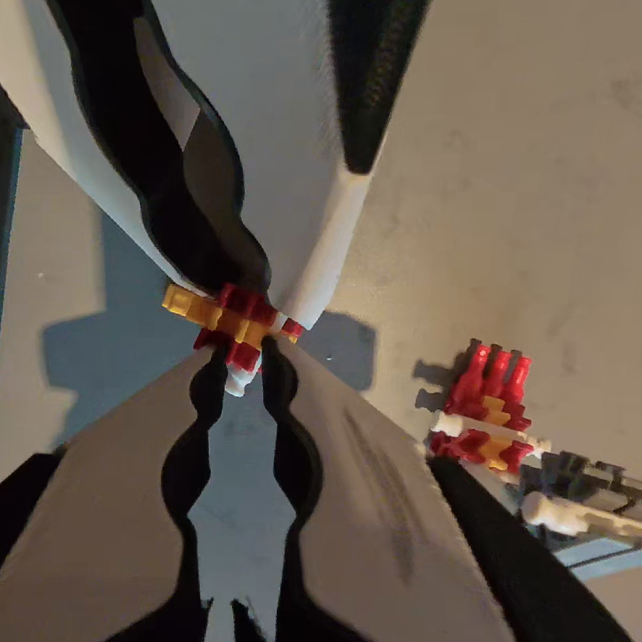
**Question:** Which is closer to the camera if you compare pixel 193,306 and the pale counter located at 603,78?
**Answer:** I'd say pixel 193,306.

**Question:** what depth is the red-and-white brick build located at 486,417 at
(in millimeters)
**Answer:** Estimated at 166 millimeters.

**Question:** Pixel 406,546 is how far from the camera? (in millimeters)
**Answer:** I'd estimate 77 millimeters.

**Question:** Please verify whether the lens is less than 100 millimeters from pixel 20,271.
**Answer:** No

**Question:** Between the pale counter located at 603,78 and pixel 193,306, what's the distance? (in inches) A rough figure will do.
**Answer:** Best guess: 5 inches.

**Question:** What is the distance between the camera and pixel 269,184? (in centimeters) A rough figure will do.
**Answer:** It's roughly 10 centimeters from the lens.

